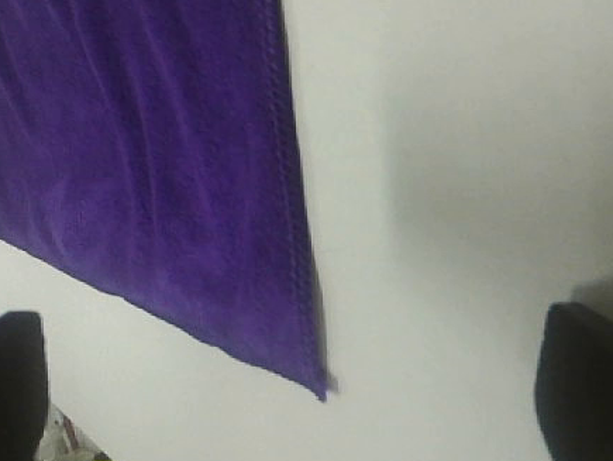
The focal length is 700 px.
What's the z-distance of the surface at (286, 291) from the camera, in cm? Estimated at 18.1cm.
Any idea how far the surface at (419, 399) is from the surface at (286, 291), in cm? Around 4.3cm, point to point.
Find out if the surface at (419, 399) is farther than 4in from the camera yep
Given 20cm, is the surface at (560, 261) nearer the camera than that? yep
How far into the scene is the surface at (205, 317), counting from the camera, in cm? Somewhere near 21.6cm.
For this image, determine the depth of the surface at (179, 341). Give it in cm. 23.5cm from the camera.
